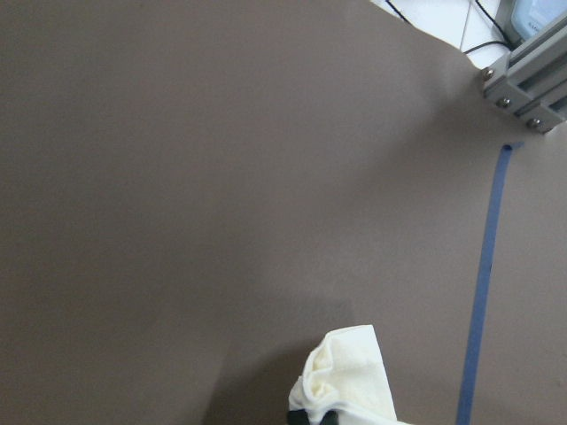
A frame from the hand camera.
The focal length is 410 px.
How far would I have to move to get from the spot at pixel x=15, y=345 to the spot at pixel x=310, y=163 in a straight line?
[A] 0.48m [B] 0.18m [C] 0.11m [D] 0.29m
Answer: [B]
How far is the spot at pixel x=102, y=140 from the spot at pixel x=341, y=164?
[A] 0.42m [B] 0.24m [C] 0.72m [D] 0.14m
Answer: [D]
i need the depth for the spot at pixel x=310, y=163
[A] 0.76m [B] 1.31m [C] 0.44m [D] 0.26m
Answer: [D]
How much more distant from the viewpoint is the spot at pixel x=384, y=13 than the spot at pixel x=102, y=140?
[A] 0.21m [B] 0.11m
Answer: [B]
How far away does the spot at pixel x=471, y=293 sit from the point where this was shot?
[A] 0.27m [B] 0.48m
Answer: [A]
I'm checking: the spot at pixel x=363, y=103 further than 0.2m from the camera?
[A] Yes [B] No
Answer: [A]
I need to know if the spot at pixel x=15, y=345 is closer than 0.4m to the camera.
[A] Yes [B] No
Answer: [A]
